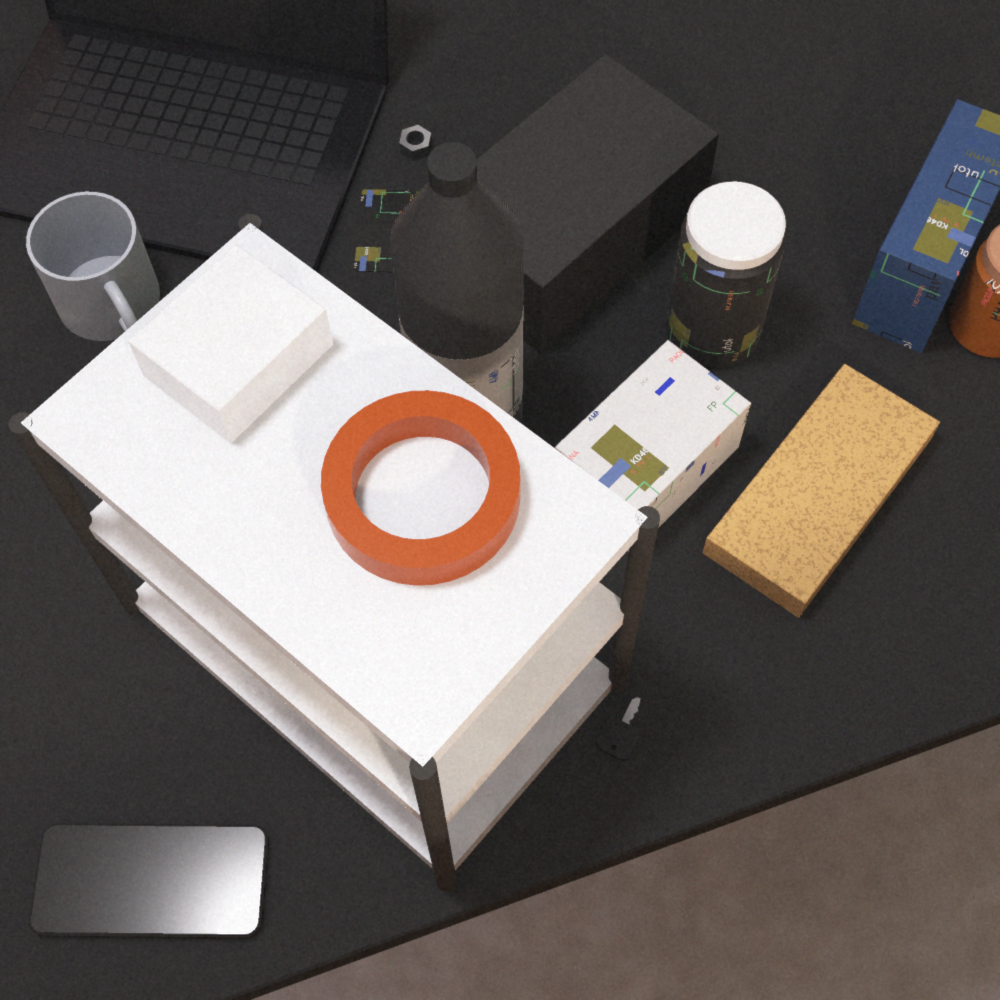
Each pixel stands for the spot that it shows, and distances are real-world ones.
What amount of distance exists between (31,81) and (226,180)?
217 millimetres

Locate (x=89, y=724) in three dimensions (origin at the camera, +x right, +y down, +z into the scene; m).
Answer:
(-0.297, 0.162, 1.052)

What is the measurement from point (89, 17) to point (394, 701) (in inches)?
33.34

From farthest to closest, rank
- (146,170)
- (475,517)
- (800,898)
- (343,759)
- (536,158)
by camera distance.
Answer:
(800,898), (146,170), (536,158), (343,759), (475,517)

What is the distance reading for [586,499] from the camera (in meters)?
0.817

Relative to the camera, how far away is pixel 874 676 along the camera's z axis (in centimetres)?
106.2

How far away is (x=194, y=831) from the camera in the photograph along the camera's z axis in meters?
1.008

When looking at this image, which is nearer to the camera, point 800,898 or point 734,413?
point 734,413

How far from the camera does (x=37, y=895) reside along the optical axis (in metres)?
0.990

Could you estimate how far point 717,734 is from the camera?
104.4cm

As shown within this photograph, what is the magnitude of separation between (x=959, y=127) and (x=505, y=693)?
60.8cm

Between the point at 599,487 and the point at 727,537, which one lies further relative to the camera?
the point at 727,537

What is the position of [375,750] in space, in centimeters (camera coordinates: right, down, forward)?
(-7.6, 15.3, 88.8)

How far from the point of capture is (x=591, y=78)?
3.917ft

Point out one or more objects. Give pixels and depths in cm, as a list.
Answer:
- bottle (463, 277): 92.8 cm
- nut (415, 136): 128.3 cm

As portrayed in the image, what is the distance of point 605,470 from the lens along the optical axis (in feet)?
3.479

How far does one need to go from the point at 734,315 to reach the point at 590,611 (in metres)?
0.302

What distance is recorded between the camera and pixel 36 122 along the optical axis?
4.218 feet
